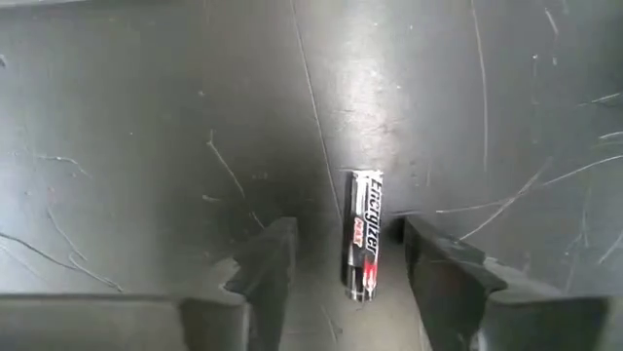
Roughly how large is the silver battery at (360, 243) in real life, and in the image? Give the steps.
Physical size ~ 4.4 cm
Edge pixels: (358, 300), (364, 170)
Size in the image = sqrt((364 - 358)**2 + (300 - 170)**2) = 130 px
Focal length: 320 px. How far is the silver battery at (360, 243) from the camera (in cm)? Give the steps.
Depth = focal length * physical size / size in the image = 320 * 4.4 / 130 = 10.8 cm
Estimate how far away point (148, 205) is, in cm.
10.2
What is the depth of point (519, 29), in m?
0.10
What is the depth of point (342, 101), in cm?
10.2
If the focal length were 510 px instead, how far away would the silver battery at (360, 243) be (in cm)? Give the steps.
Depth = focal length * physical size / size in the image = 510 * 4.4 / 130 = 17.3 cm
